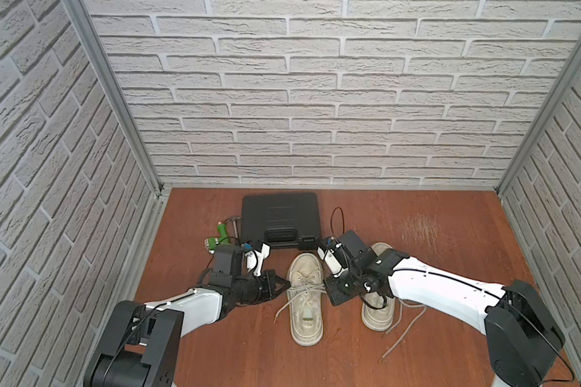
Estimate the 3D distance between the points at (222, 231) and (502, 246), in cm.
84.3
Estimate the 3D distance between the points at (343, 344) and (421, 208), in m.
0.528
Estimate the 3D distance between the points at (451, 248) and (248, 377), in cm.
67.3
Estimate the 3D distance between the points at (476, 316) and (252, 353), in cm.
55.7
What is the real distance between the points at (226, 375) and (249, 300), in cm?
19.2
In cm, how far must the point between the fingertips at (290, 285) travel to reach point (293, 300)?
3.8
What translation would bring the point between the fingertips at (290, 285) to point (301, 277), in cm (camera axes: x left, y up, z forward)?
-2.7, 1.5, 4.3
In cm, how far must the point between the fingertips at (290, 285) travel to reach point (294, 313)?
7.0
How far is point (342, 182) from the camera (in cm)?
125.9
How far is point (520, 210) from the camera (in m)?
1.181
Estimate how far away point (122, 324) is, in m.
0.483
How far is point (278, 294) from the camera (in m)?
0.859
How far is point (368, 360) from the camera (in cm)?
87.1
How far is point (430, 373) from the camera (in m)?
0.858
